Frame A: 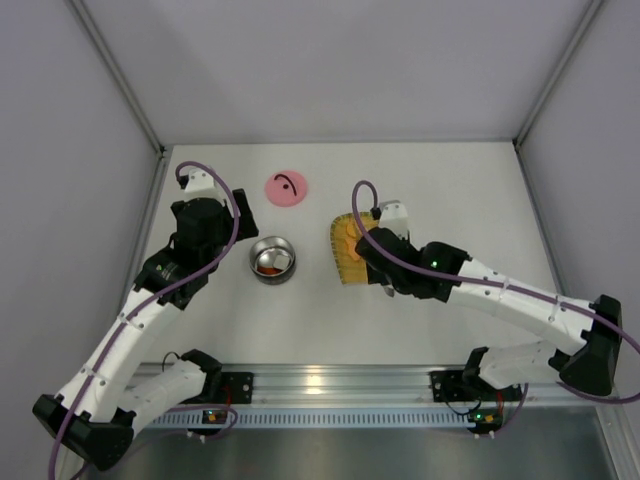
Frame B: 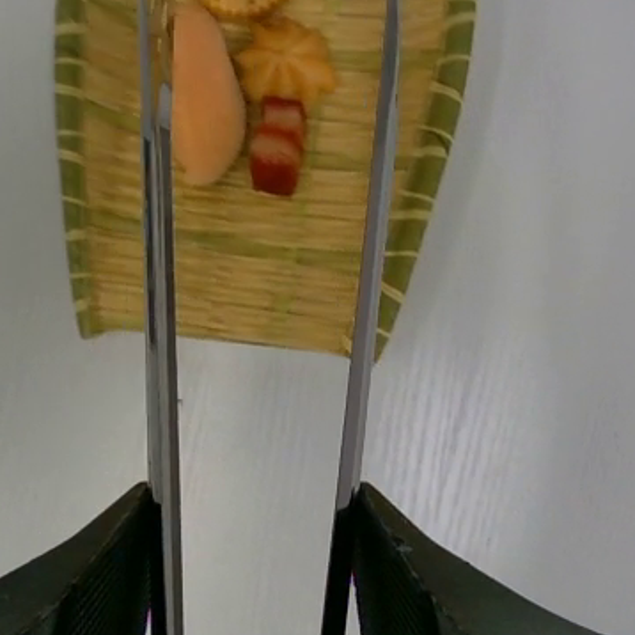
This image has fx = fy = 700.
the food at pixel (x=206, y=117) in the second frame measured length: 2.9in.
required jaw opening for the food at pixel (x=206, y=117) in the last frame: 1.1in.
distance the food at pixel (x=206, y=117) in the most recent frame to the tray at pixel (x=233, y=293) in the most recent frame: 2.9in.
